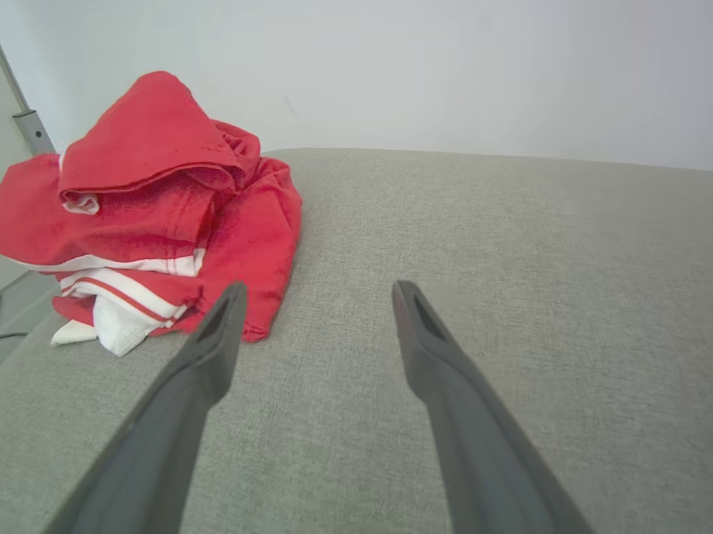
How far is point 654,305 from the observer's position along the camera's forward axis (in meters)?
0.239

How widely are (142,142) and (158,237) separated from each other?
2.66 inches

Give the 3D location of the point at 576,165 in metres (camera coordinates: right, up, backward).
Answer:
(0.248, 0.114, -0.431)

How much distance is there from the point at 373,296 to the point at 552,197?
8.44 inches

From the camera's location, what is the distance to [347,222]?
12.63 inches

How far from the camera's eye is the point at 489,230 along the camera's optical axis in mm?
306

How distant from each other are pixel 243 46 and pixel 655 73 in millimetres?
653

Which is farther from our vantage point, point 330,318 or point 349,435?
point 330,318

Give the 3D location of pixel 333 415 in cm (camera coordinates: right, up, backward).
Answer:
(-1.2, -8.1, -19.1)

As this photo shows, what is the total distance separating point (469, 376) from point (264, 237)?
21.1 centimetres

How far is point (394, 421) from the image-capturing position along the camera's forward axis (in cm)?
18.8

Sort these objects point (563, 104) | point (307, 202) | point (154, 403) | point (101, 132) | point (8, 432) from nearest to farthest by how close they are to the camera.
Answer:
point (154, 403) < point (8, 432) < point (101, 132) < point (307, 202) < point (563, 104)

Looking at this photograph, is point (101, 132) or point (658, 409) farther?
point (101, 132)

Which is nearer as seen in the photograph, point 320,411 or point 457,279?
point 320,411

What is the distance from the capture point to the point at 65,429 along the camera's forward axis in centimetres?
18.4

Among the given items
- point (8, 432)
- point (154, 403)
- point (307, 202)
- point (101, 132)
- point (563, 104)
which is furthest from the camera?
point (563, 104)

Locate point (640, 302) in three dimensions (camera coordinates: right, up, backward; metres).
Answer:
(0.181, -0.023, -0.242)

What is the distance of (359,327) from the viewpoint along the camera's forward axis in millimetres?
231

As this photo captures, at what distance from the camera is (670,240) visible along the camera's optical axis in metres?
0.292

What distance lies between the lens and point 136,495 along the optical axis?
0.051m

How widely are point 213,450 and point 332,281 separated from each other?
0.134m

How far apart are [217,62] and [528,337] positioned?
708 mm

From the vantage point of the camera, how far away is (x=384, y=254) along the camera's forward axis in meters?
0.282
